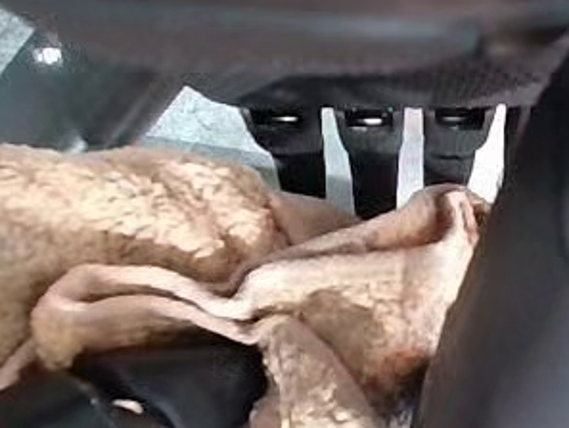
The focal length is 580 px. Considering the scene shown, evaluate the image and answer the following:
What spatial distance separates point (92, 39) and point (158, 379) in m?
0.052

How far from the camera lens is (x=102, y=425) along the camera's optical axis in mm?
92

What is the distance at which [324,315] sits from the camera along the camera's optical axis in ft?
0.352

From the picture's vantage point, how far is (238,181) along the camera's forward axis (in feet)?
0.431

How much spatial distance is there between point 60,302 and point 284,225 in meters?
0.046

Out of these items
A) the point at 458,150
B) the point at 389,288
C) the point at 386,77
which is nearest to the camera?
the point at 386,77

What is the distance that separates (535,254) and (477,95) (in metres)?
0.033

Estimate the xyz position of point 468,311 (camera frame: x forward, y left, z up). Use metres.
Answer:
(0.071, -0.023, -0.013)

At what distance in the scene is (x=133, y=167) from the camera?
0.125 meters

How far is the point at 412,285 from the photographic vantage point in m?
0.109

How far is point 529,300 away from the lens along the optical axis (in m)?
0.059

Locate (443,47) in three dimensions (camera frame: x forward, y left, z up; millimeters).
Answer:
(63, -17, 18)

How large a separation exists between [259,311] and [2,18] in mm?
593

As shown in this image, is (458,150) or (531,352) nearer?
(531,352)

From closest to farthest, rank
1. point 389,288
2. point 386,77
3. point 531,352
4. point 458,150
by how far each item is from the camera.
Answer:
point 531,352 < point 386,77 < point 389,288 < point 458,150

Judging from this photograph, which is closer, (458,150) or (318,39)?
(318,39)

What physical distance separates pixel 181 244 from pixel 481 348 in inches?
2.71

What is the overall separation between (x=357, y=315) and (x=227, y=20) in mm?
61

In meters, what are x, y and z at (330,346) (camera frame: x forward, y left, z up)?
(0.106, -0.008, -0.024)

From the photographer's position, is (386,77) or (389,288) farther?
(389,288)

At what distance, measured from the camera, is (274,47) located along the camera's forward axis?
68 millimetres

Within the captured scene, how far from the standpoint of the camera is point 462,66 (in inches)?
2.72

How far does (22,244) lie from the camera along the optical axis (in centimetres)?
11.5
